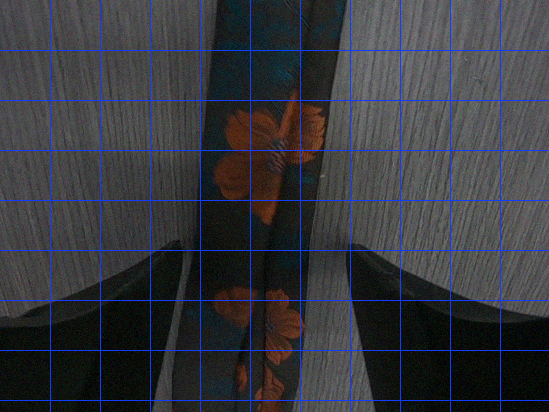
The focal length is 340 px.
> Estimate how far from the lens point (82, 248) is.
152 millimeters
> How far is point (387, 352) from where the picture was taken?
100 millimeters
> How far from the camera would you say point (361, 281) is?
127 millimeters
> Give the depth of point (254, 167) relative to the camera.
124 millimeters
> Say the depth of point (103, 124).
132 millimeters
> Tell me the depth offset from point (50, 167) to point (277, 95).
-22 millimeters
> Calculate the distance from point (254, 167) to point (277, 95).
27 millimeters
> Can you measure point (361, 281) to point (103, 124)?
118 millimeters
